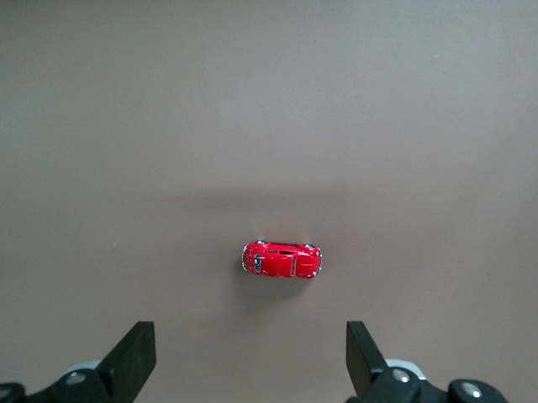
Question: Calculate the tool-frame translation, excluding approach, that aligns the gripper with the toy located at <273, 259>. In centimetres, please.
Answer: 1.3 right, 3.6 down

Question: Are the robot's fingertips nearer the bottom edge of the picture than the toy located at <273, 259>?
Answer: yes

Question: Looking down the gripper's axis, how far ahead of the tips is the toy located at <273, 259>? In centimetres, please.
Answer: 27.6

